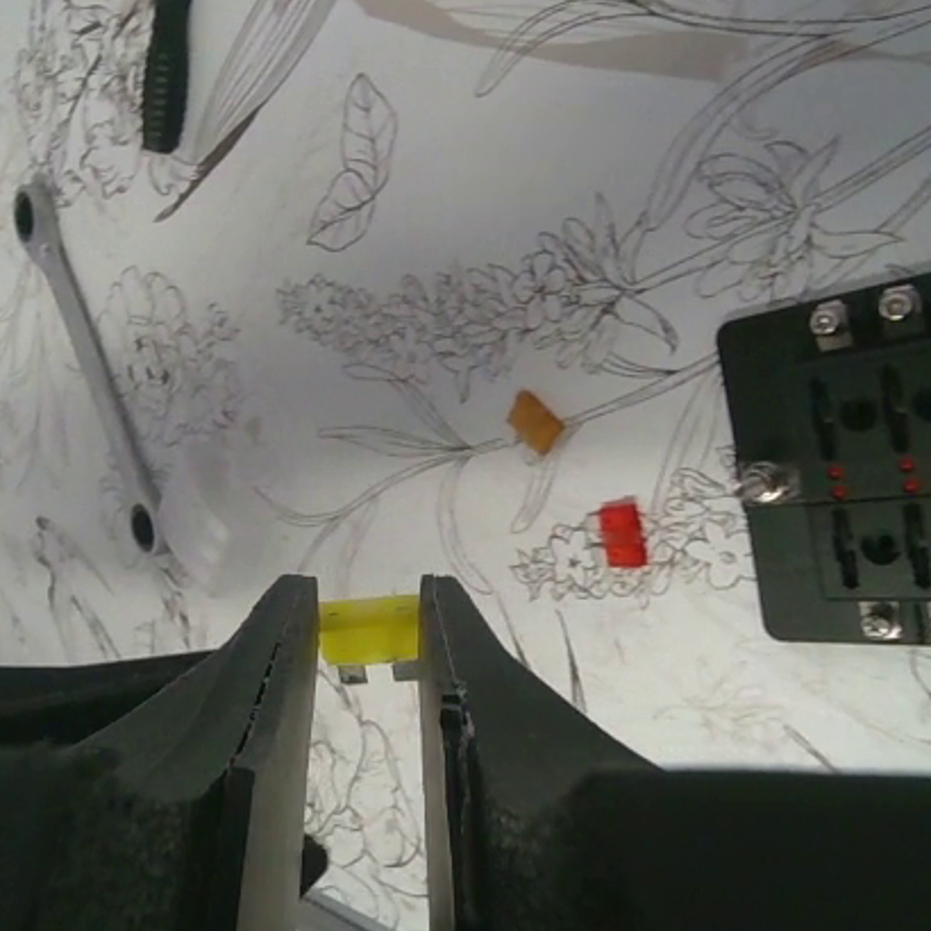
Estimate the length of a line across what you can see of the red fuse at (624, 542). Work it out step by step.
True size ≈ 2.1 cm
Edge pixels: (615, 500), (630, 569)
Size in the image = √((630 − 615)² + (569 − 500)²) = 71 px
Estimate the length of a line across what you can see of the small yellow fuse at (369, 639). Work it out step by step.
True size ≈ 1.1 cm
Edge pixels: (367, 599), (371, 663)
Size in the image = √((371 − 367)² + (663 − 599)²) = 64 px
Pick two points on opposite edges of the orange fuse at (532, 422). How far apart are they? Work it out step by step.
True size ≈ 1.9 cm
Edge pixels: (514, 404), (554, 444)
Size in the image = √((554 − 514)² + (444 − 404)²) = 57 px
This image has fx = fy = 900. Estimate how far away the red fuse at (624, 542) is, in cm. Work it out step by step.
Distance = focal length × true size ÷ size in the image = 900 × 2.1 ÷ 71 = 26.6 cm
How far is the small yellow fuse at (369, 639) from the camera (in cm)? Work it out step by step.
Distance = focal length × true size ÷ size in the image = 900 × 1.1 ÷ 64 = 15.5 cm
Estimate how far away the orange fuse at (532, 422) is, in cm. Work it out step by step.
Distance = focal length × true size ÷ size in the image = 900 × 1.9 ÷ 57 = 30.0 cm
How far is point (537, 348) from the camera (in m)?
0.28
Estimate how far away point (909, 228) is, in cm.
20.1
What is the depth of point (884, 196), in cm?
20.3
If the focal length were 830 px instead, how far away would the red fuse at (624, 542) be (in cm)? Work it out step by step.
Distance = focal length × true size ÷ size in the image = 830 × 2.1 ÷ 71 = 24.5 cm
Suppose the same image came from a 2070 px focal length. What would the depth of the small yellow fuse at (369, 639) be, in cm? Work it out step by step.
Distance = focal length × true size ÷ size in the image = 2070 × 1.1 ÷ 64 = 35.6 cm
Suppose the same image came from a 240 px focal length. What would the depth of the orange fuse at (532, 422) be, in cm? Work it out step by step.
Distance = focal length × true size ÷ size in the image = 240 × 1.9 ÷ 57 = 8.0 cm
